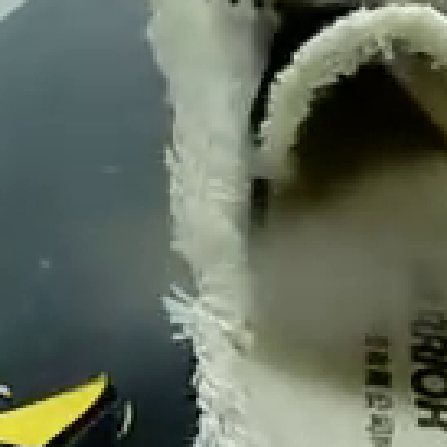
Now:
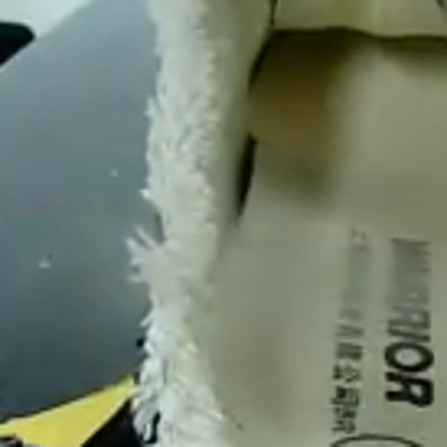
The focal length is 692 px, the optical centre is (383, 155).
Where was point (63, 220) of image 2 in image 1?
[60, 215]
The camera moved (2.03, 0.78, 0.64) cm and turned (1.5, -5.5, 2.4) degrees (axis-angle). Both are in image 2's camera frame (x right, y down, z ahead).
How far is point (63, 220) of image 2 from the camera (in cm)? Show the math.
In image 1: (60, 215)
Lens distortion: too large to triangulate
Depth ≈ 20.1 cm
